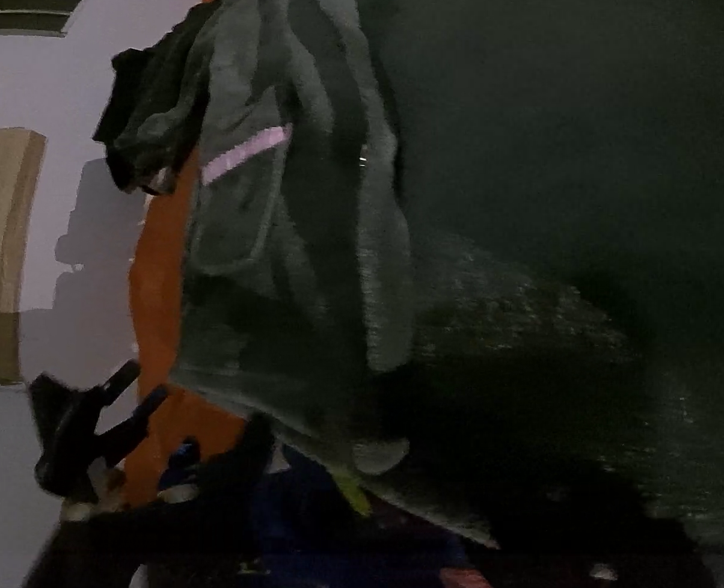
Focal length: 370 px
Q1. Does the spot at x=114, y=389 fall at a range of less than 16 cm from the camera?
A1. no

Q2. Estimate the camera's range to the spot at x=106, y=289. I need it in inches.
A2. I'd estimate 32.2 in.

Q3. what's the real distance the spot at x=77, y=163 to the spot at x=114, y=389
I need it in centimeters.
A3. Around 77.8 cm.

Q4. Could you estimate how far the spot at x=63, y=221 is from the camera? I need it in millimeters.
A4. Approximately 732 mm.

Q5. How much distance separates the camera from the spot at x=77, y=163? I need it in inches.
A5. Approximately 29.5 in.

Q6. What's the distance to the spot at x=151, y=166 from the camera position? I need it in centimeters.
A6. 55.1 cm, roughly.

